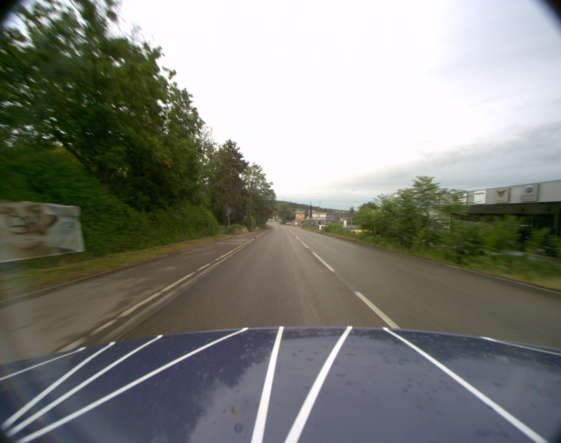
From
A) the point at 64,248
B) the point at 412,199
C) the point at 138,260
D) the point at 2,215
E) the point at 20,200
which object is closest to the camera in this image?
the point at 2,215

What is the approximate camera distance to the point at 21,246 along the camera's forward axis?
5060 mm

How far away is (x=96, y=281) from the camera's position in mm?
5162

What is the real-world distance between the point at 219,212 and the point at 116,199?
1236 inches

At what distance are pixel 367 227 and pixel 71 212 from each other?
16.3 metres

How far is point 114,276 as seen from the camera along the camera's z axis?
5.70 metres

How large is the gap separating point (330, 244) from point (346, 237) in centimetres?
330

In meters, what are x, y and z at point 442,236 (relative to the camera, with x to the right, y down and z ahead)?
(6.78, 0.64, 8.41)

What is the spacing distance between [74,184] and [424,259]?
12.7 metres

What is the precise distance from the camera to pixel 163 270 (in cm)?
655

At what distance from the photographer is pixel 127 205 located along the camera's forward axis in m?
10.6

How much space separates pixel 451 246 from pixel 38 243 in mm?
13193

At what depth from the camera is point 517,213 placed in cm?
2162

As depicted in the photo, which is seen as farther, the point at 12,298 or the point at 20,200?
the point at 20,200

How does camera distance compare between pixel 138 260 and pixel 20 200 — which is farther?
pixel 138 260

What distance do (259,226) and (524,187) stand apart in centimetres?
3710

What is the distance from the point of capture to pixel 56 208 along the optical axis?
5812mm

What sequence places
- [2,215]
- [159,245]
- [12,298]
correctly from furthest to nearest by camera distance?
[159,245]
[2,215]
[12,298]

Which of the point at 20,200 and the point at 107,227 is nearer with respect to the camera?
the point at 20,200

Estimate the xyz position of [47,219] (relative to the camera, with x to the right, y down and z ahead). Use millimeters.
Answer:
(-6496, -47, 5678)

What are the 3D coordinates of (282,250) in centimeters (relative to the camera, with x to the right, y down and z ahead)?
(11, 172, 1203)

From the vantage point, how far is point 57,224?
19.5 feet

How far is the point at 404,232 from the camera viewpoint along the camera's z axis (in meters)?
10.0
